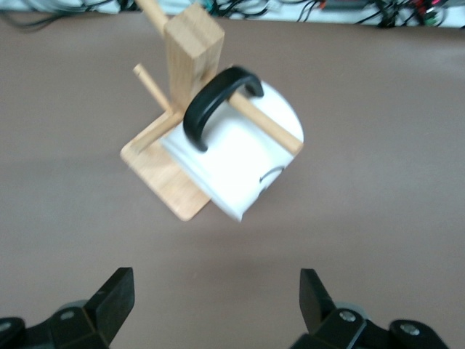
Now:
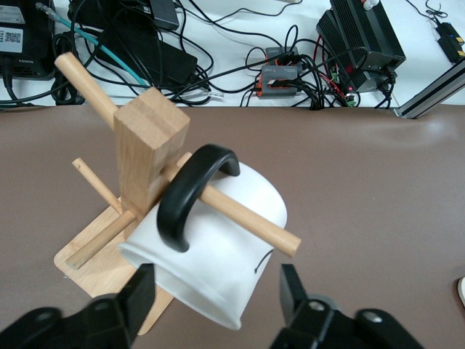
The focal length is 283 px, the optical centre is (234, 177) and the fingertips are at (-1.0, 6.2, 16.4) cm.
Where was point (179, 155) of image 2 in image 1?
[216, 65]
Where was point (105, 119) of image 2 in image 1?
[157, 30]
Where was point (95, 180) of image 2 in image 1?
[152, 84]
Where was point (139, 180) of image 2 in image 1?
[184, 85]
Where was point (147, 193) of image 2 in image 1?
[190, 97]
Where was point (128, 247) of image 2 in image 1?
[166, 143]
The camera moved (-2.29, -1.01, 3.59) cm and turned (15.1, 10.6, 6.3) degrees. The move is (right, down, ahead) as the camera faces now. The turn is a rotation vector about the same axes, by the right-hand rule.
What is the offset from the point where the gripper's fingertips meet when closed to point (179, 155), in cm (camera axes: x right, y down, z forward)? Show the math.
Same point in image 1: (216, 65)
Lens distortion: small
Without the rotation = (216, 65) rotated by (-15.1, -10.6, -6.3) degrees = (157, 148)
Parallax in x = 157 − 179 = -22 px
Pixels from centre = 157 − 234 = -77 px
Depth = (focal length × move right − pixels from centre × move ahead) ÷ parallax = (283 × (-2.29) − (-77) × 3.59) ÷ (-22) = (-648.07 − (-276.43)) ÷ (-22) = -371.64 ÷ (-22) = 16.9 cm
Right of the camera = (x − centre x) × depth ÷ focal length = (179 − 234) × 16.9 ÷ 283 = -3.3 cm
Down from the camera = (y − centre y) × depth ÷ focal length = (155 − 177) × 16.9 ÷ 283 = -1.3 cm
From the fingertips = (right, down, depth) − fingertips = (-3.3, -1.3, 16.9) − (-1.0, 6.2, 16.4) = (-2.3, -7.5, 0.5) cm
Between the fingers? no
